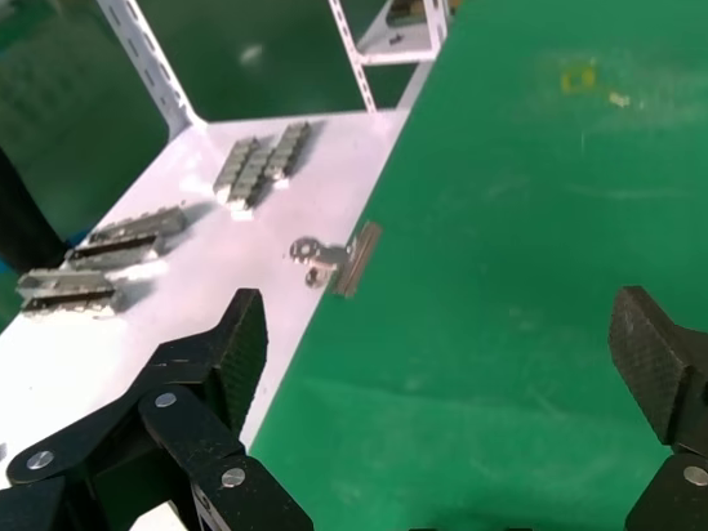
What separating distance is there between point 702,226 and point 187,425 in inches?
13.18

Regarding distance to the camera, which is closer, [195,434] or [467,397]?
[195,434]

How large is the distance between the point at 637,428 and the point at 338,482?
0.508 ft

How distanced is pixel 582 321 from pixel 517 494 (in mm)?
108

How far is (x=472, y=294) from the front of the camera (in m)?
0.352

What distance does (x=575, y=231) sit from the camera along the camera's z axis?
1.181 feet

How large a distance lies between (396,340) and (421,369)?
2.6 centimetres

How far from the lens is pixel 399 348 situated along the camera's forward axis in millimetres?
339

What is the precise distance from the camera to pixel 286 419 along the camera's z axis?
0.323m

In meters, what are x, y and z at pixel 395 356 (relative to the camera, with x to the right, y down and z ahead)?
(0.025, 0.055, 0.336)

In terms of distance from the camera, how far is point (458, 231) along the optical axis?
1.284ft

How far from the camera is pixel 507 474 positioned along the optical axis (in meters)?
0.272

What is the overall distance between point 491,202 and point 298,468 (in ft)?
0.735

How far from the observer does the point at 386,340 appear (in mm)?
345

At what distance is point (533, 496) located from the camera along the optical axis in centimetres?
26.3

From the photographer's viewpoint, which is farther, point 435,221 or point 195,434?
point 435,221

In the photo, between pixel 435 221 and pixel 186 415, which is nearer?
pixel 186 415

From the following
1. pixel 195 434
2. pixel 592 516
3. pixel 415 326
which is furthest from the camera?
pixel 415 326

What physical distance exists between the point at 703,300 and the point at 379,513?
0.689ft

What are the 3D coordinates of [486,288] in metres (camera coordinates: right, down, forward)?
(0.085, 0.014, 0.352)

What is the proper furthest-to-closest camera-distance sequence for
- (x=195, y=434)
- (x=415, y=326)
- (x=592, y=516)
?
(x=415, y=326) → (x=592, y=516) → (x=195, y=434)

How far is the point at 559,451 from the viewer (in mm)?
274

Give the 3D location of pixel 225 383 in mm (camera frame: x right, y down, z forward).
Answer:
(-28, 26, 125)
